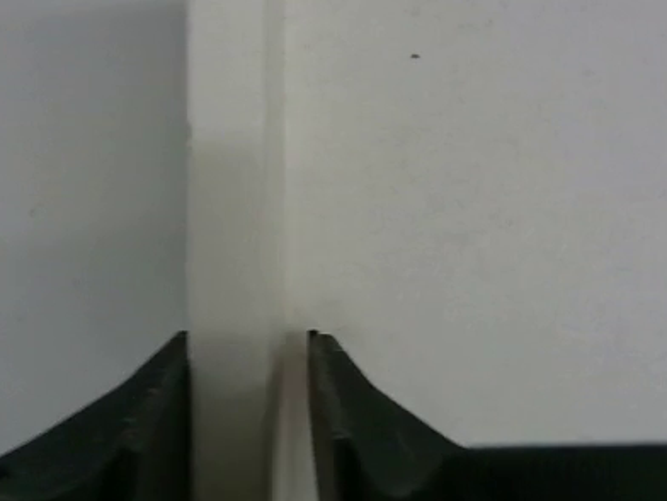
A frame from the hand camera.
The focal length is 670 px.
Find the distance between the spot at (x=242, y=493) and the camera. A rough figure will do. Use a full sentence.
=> The spot at (x=242, y=493) appears at a camera distance of 12cm.
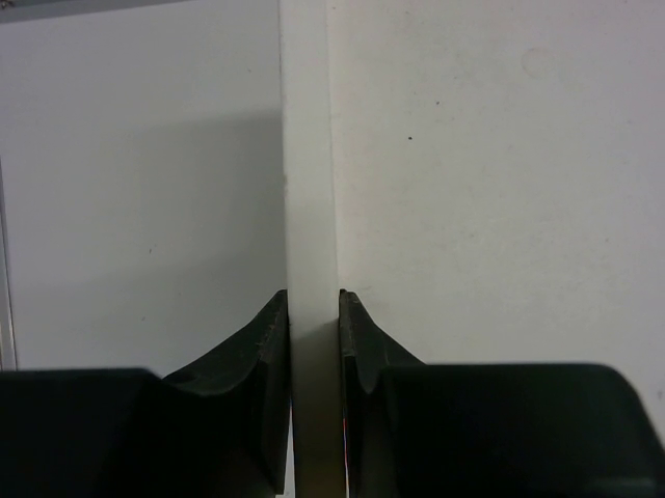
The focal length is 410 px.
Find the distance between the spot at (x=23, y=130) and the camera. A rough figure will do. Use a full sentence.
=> The spot at (x=23, y=130) appears at a camera distance of 40cm.
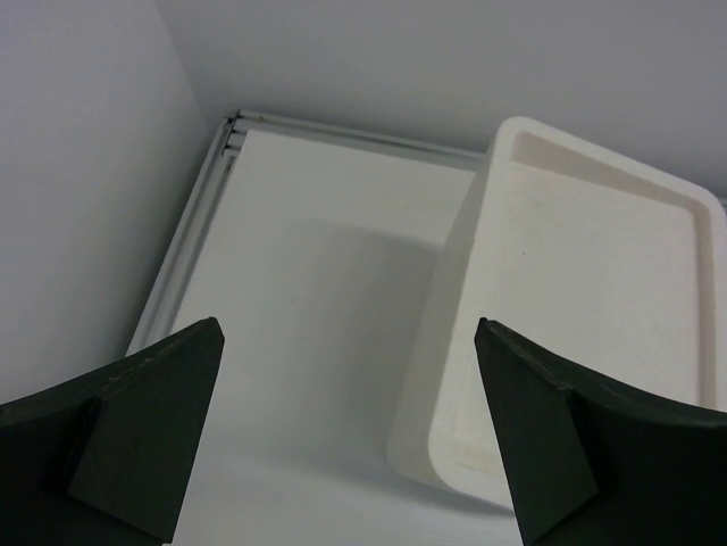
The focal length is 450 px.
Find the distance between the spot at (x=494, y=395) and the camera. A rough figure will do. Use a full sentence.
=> The spot at (x=494, y=395) appears at a camera distance of 13cm.
